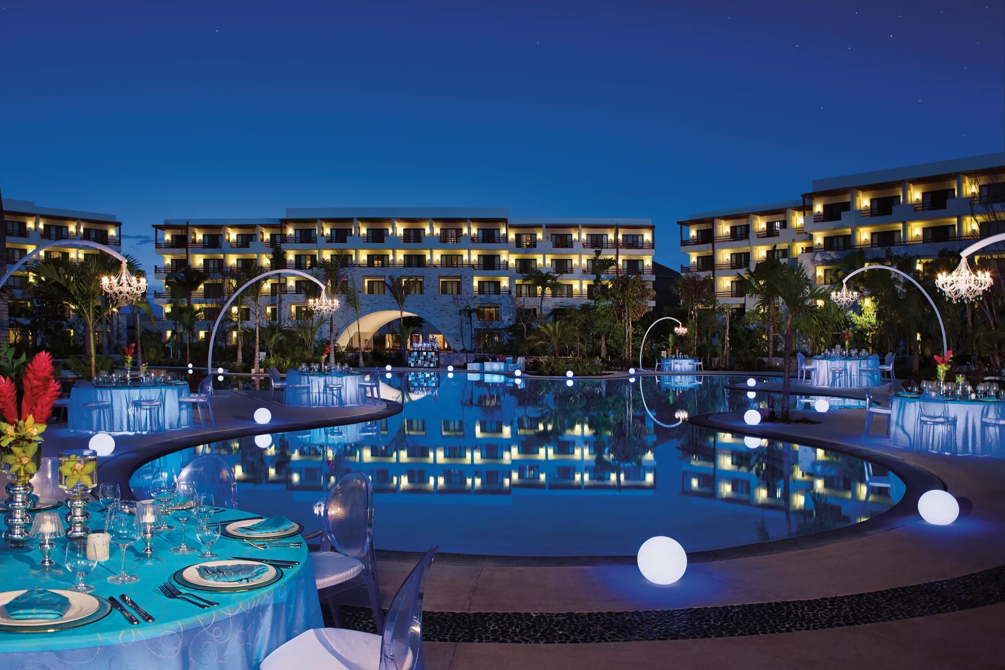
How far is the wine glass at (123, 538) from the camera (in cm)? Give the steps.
Endpoints: (119, 503), (119, 584)
Real span ≈ 39.4 cm
Apparent span = 584 - 503 = 81 px
Focal length ≈ 710 px
Depth = focal length · real span / apparent span = 710 · 39.4 / 81 = 345.4 cm
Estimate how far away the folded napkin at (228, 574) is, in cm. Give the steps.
Endpoints: (196, 569), (268, 571)
Real span ≈ 30.1 cm
Apparent span = √((268 - 196)² + (571 - 569)²) = 72 px
Depth = focal length · real span / apparent span = 710 · 30.1 / 72 = 296.8 cm
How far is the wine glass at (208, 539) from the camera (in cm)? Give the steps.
Endpoints: (207, 522), (207, 559)
Real span ≈ 16.8 cm
Apparent span = 559 - 522 = 37 px
Depth = focal length · real span / apparent span = 710 · 16.8 / 37 = 322.4 cm
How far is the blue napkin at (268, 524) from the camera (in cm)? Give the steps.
Endpoints: (239, 532), (291, 521)
Real span ≈ 27.9 cm
Apparent span = √((291 - 239)² + (532 - 521)²) = 53 px
Depth = focal length · real span / apparent span = 710 · 27.9 / 53 = 373.8 cm
